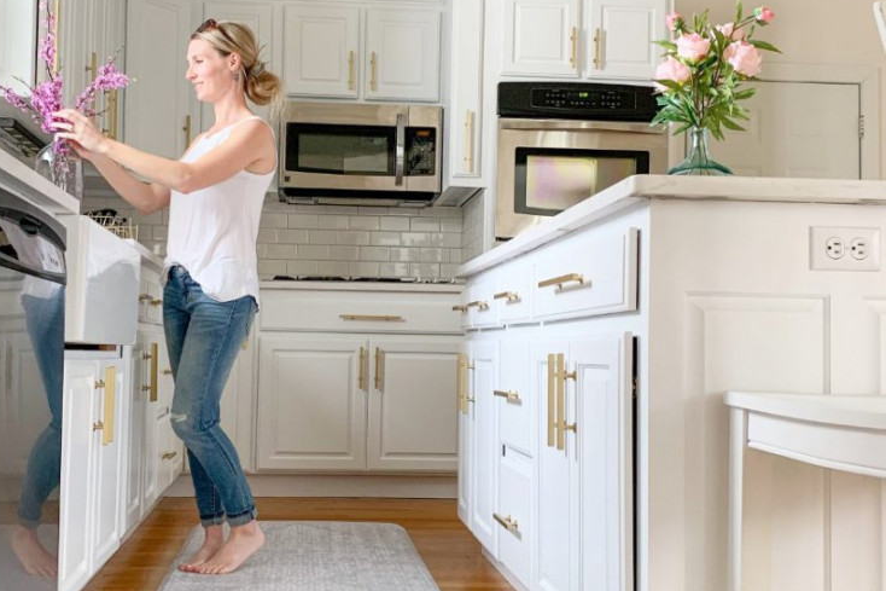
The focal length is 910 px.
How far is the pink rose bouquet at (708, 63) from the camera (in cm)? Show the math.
Endpoints: (738, 3), (737, 131)
Real size ≈ 25.0 cm
Size in the image = √((738 − 737)² + (131 − 3)²) = 128 px
Distance = focal length × real size ÷ size in the image = 910 × 25.0 ÷ 128 = 177.7 cm
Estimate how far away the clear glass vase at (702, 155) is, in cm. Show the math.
Endpoints: (669, 171), (731, 170)
Real size ≈ 11.9 cm
Size in the image = √((731 − 669)² + (171 − 170)²) = 62 px
Distance = focal length × real size ÷ size in the image = 910 × 11.9 ÷ 62 = 174.7 cm
